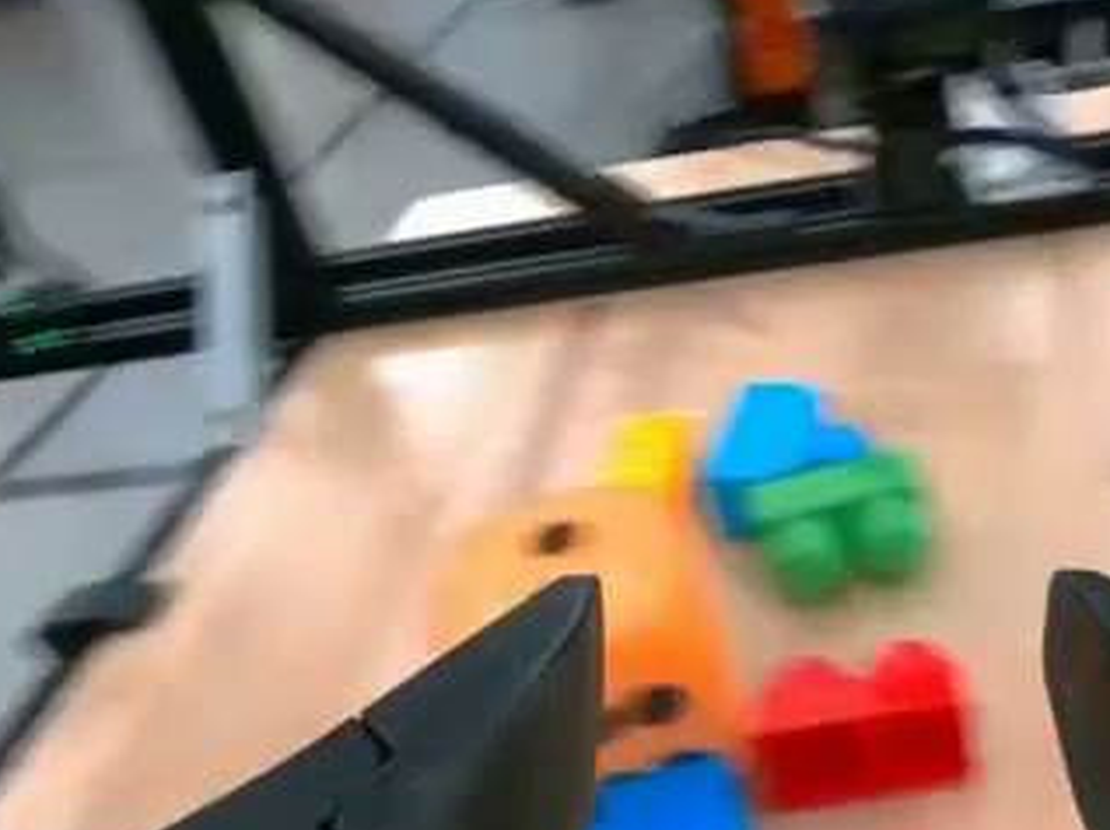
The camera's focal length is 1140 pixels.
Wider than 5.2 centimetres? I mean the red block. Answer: no
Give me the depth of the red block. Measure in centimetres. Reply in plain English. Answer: 32.6 centimetres or so.
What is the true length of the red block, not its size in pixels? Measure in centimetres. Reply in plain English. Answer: I'd put the red block at 6.1 centimetres.
